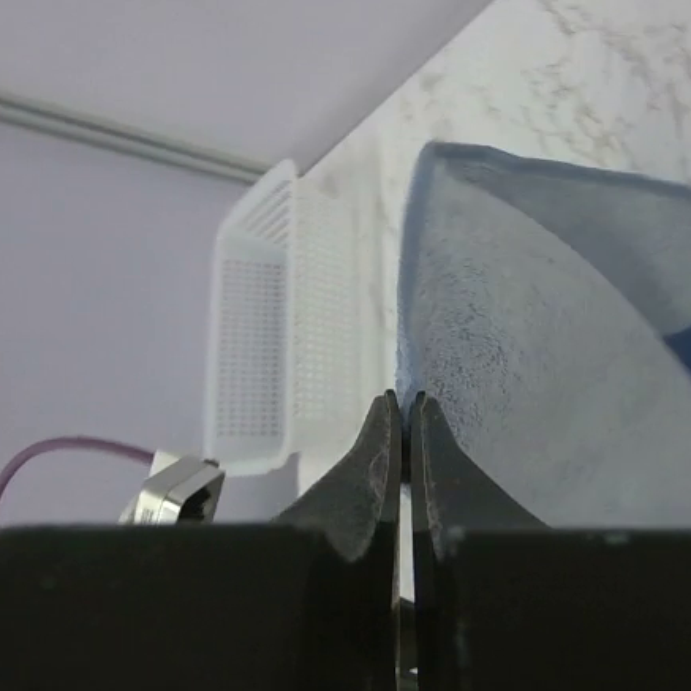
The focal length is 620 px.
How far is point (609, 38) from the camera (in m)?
0.474
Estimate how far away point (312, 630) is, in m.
0.039
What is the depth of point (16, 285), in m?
0.731
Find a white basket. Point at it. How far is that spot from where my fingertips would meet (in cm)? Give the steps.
Where the fingertips would meet: pixel (408, 413), depth ≈ 14.9 cm
White basket: pixel (301, 301), depth ≈ 66.0 cm
Forward = object depth − fingertip depth = 66.0 − 14.9 = 51.1 cm
Right of the fingertips ≈ -12.1 cm
Down from the fingertips ≈ -4.9 cm
Distance = √(forward² + right² + down²) = √(51.1² + (-12.1)² + (-4.9)²) = 52.7 cm
